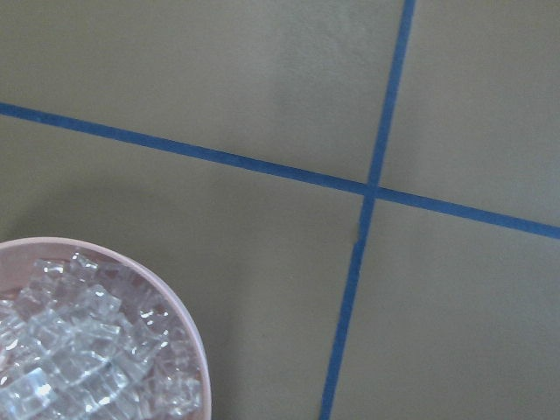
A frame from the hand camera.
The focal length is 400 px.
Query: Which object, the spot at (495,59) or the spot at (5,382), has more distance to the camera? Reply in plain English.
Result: Of the spot at (495,59) and the spot at (5,382), the one farther from the camera is the spot at (495,59).
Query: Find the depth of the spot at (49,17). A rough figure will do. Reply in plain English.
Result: Looking through the camera, the spot at (49,17) is about 14 inches away.
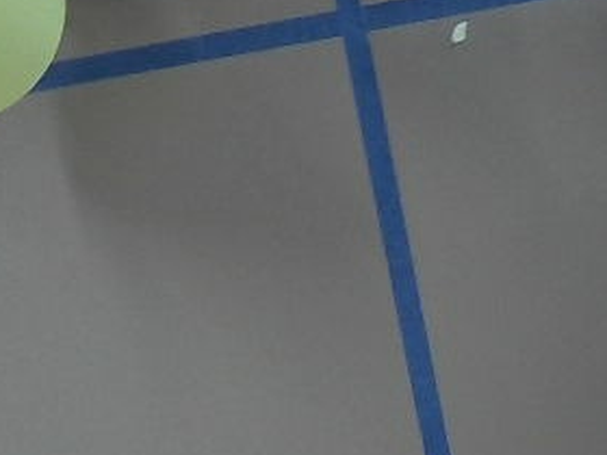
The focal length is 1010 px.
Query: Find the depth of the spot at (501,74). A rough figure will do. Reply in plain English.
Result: Looking through the camera, the spot at (501,74) is about 15 inches away.
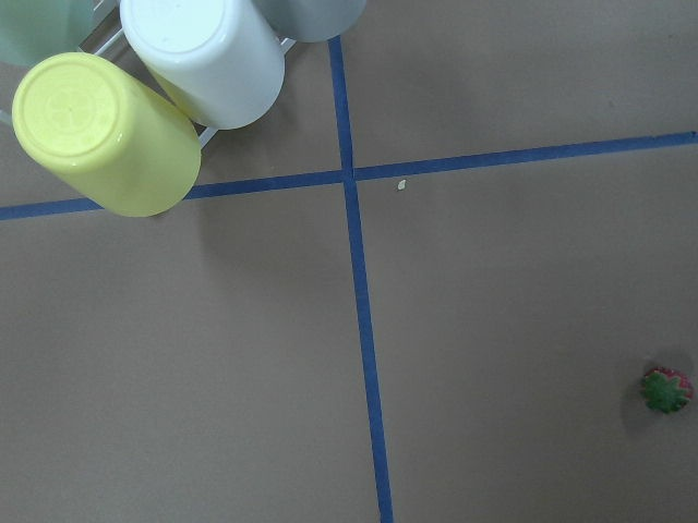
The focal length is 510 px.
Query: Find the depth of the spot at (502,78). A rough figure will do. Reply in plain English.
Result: Looking through the camera, the spot at (502,78) is about 15 inches away.
